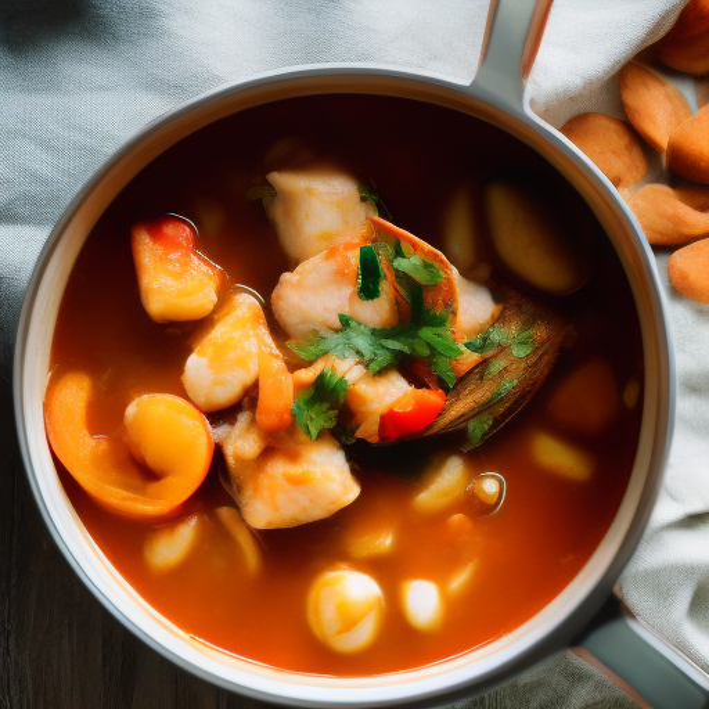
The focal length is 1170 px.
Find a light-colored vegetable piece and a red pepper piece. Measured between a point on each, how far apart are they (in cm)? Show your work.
Light-colored vegetable piece: at (114, 453), depth ~ 34.2 cm
Red pepper piece: at (410, 413), depth ~ 33.2 cm
Gap in the image plane ~ 8.7 cm
Depth gap = 34.2 - 33.2 = 1.0 cm
Total distance = sqrt(gap in the image plane**2 + depth gap**2) = sqrt(8.7**2 + 1.0**2) = 8.8 cm
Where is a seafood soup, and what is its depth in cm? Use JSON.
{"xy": [348, 382], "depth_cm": 33.2}
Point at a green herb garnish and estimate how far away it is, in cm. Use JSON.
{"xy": [388, 344], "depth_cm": 33.5}
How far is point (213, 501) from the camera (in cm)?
34.6
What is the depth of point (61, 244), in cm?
32.6
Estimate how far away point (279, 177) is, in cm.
34.0
